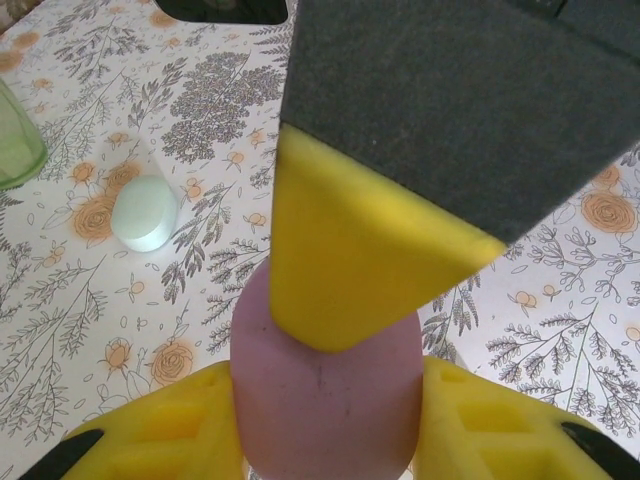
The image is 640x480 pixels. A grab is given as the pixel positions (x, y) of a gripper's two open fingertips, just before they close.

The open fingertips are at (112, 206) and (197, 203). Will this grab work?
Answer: Yes

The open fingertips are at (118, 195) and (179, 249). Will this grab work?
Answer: Yes

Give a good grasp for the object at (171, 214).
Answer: [[108, 223], [193, 212]]

